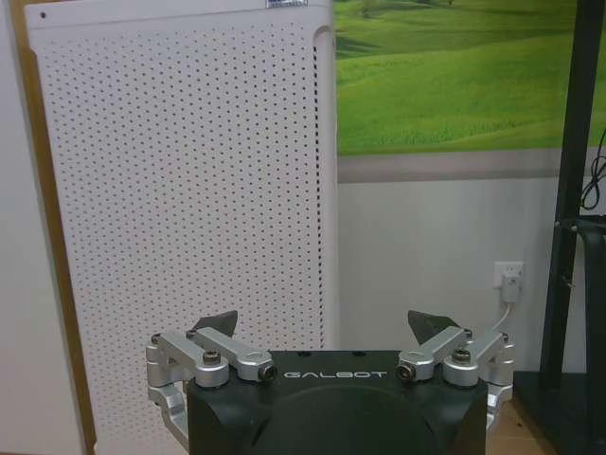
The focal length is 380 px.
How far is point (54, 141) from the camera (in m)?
0.71
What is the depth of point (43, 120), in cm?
76.8
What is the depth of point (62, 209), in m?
0.74
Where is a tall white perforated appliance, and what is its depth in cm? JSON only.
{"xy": [189, 190], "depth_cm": 69.4}
